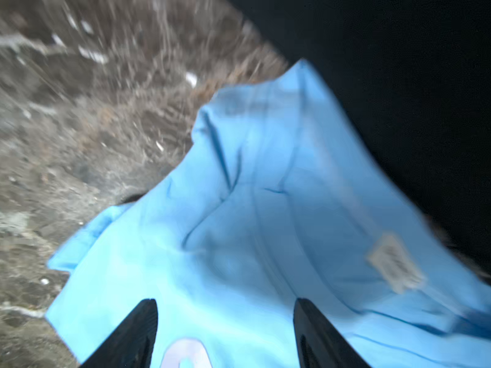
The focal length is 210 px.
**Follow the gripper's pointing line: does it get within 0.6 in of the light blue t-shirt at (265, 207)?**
no

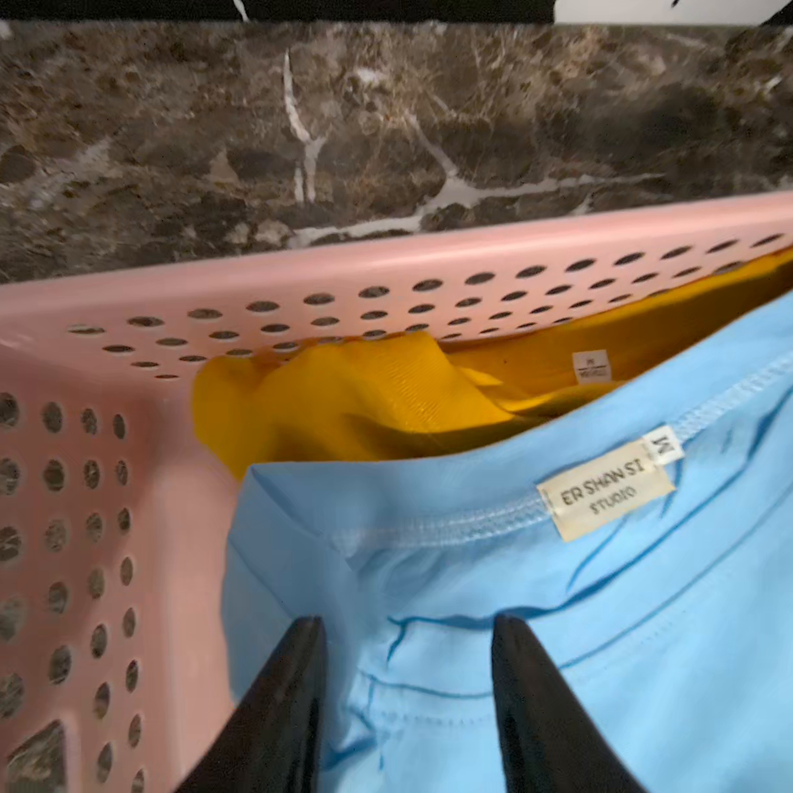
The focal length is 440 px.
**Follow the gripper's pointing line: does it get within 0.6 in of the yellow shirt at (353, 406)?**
no

